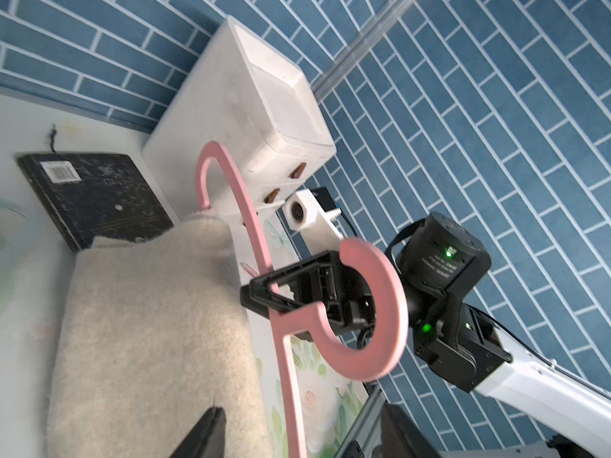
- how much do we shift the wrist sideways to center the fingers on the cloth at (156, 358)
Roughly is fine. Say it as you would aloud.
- Left by fourteen centimetres.
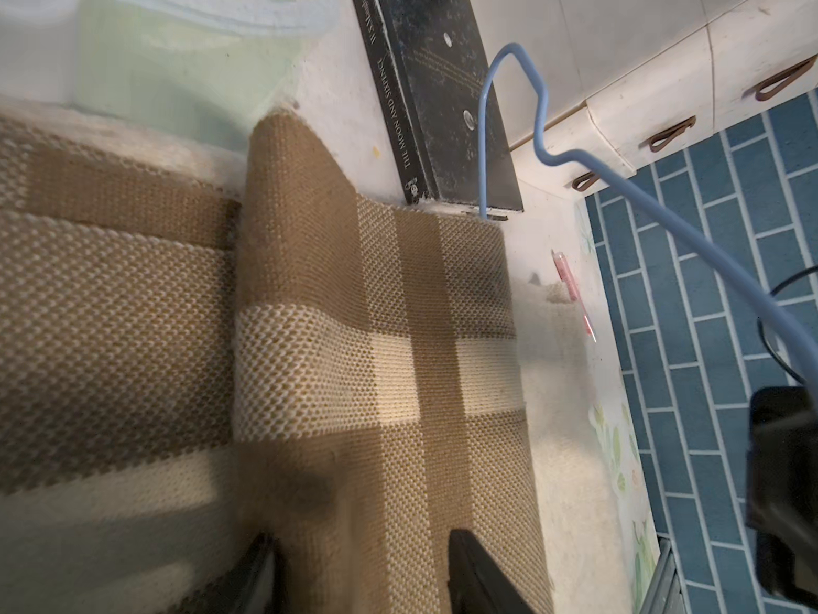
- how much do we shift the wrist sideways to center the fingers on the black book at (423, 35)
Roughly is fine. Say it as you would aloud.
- Right by four centimetres.
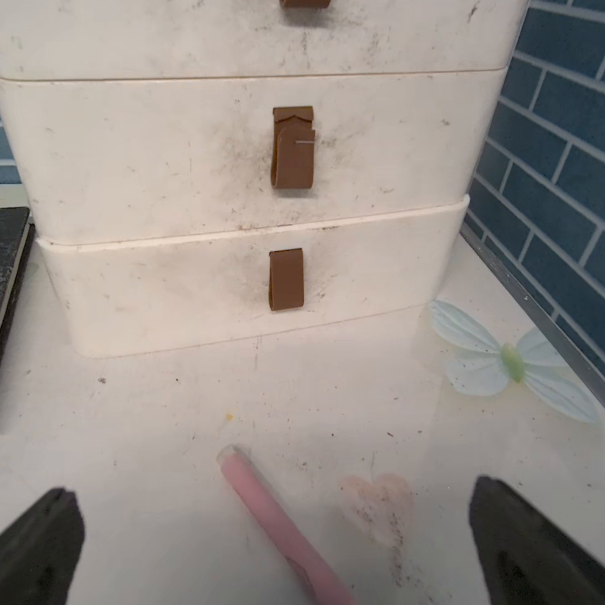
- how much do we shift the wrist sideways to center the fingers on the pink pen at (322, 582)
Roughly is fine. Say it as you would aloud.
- Right by two centimetres.
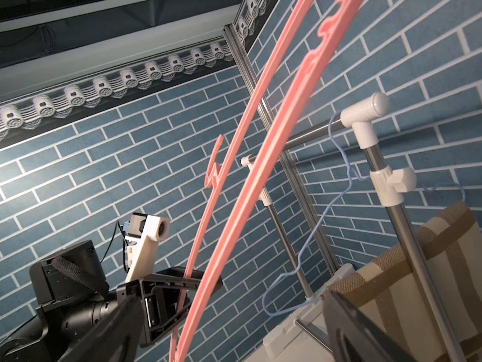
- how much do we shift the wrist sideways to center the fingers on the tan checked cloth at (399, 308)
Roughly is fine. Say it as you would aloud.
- Right by twenty-five centimetres.
